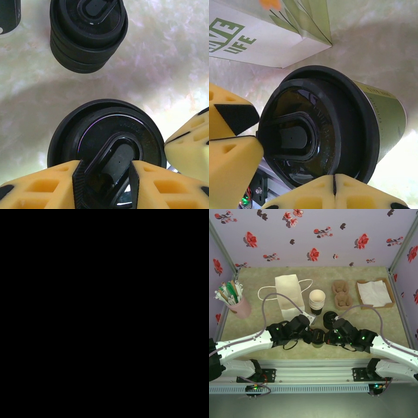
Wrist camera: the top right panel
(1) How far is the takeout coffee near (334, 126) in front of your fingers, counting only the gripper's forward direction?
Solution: 0.4 in ahead.
